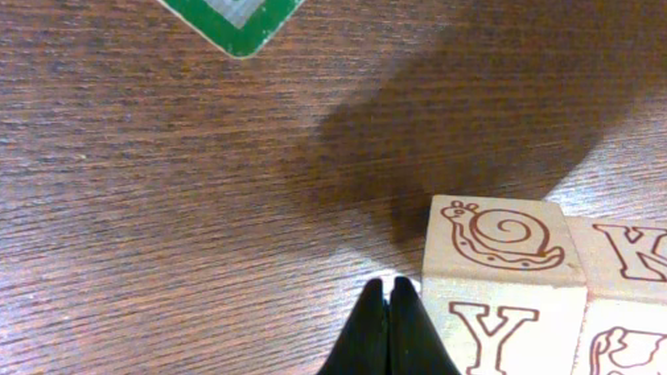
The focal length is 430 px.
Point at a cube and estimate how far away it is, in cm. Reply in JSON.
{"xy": [502, 272], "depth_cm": 8.2}
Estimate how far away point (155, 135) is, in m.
0.082
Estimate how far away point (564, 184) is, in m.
0.127
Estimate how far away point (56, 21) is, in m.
0.071
